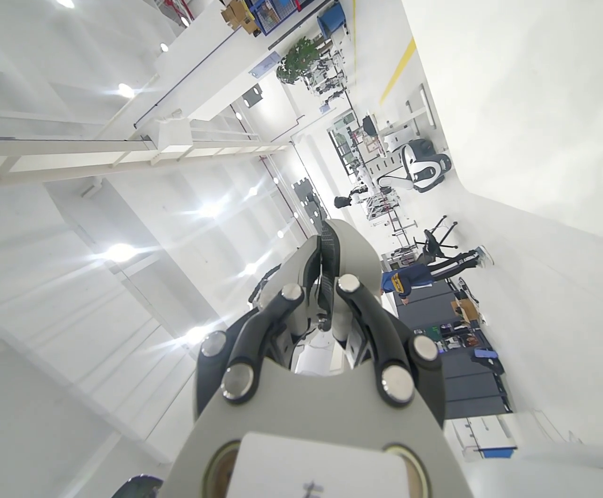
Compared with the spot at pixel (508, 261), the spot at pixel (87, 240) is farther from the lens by one hundred sixty-four centimetres.
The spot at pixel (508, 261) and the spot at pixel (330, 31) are four hundred sixty-five centimetres apart.
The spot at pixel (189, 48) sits four hundred four centimetres from the camera.
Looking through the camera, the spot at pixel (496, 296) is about two hundred sixty-six centimetres away.
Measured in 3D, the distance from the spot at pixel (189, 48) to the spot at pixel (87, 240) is three hundred ninety-nine centimetres.
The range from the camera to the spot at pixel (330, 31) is three hundred eighty-four centimetres.
